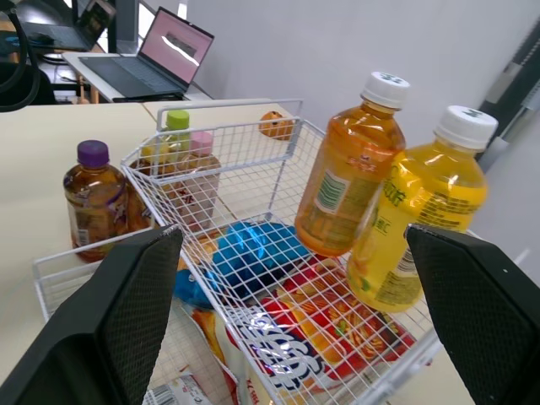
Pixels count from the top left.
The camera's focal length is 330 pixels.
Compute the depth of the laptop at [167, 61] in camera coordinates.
112.3 cm
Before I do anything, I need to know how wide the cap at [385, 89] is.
2.8 cm
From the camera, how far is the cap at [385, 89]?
21.8 cm
